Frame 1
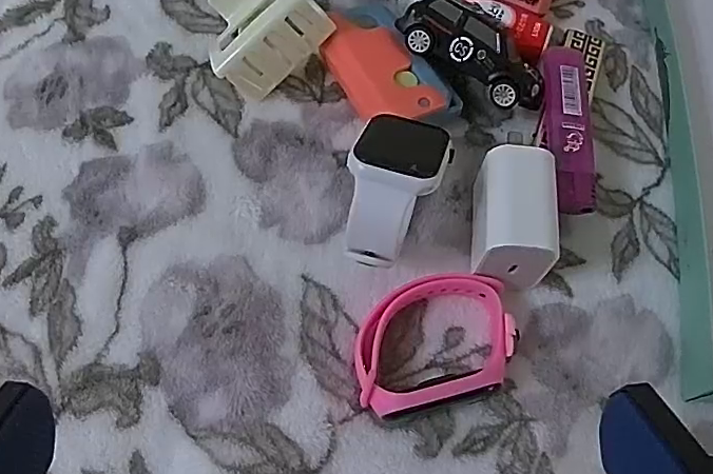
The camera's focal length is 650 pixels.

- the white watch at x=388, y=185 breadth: 2.7 cm
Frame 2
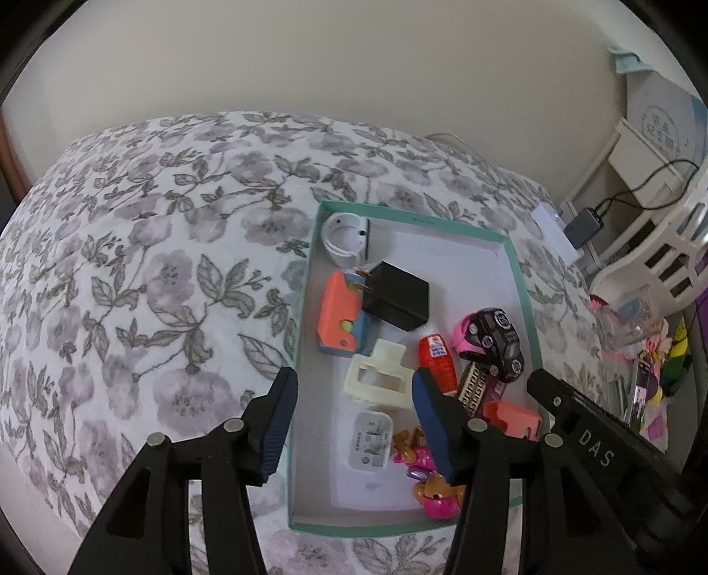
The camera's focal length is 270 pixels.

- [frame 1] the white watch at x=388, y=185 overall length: 5.7 cm
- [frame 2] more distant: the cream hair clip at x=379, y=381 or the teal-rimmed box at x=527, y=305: the teal-rimmed box
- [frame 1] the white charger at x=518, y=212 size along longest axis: 5.7 cm
